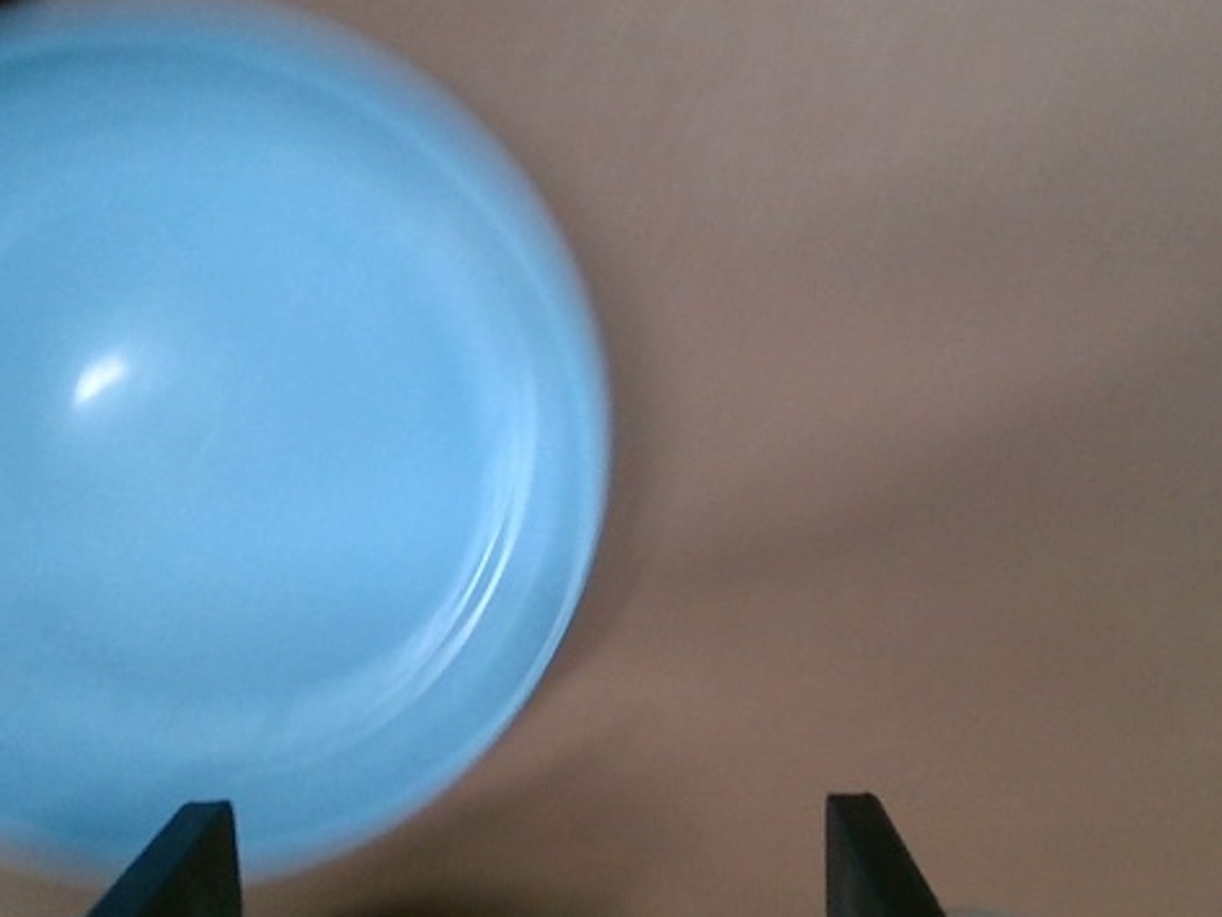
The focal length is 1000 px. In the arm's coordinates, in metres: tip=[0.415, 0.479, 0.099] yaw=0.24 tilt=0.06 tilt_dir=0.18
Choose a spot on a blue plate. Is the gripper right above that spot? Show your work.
Blue plate: at (192, 409)
Spot straight below the gripper: (536, 655)
Offset right in the picture ≈ -0.080 m
Offset up in the picture ≈ 0.061 m
Picture right, in the arm's axes = (cos(yaw), sin(yaw)) = (cos(0.24), sin(0.24)) = (0.971, 0.238)
Picture up, in the arm's axes = (-sin(yaw), cos(yaw)) = (-0.238, 0.971)
Move = offset right * picture right + offset up * picture up = -0.080 * (0.971, 0.238) + 0.061 * (-0.238, 0.971) = (-0.092, 0.040) m
Goal = tip + move = (0.415, 0.479) + (-0.092, 0.040) = (0.323, 0.519) m
Length of the move = sqrt((-0.092)^2 + 0.040^2) = 0.100 m
Lined up (within 0.02 m)? 0.100 >= 0.02, so no
